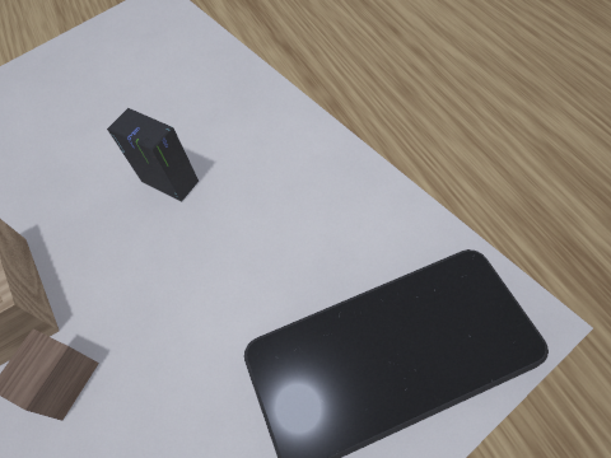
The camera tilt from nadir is 31°.
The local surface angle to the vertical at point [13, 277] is 0°.
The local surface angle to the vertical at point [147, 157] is 0°.
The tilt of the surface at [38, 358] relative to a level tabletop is 0°.
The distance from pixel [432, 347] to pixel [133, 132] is 20 cm.
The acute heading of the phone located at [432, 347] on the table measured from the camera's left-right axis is 22°.
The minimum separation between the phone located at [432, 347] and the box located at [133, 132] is 11 cm.
